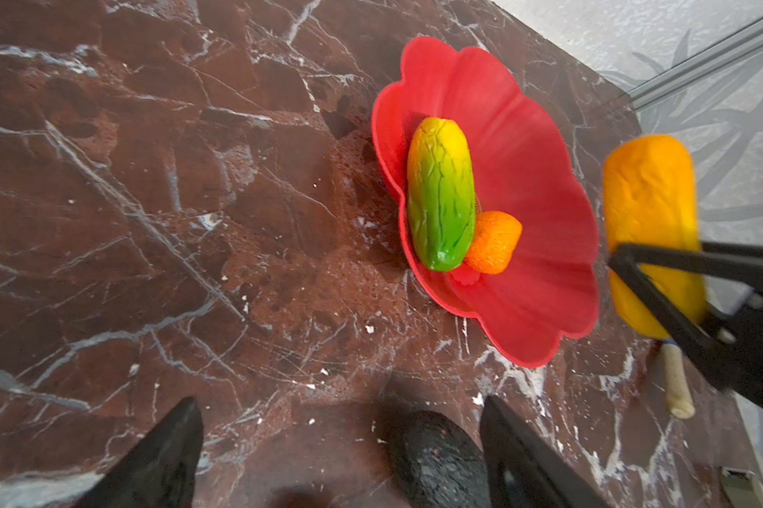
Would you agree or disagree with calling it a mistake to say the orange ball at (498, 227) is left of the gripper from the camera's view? agree
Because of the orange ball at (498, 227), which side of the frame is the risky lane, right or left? right
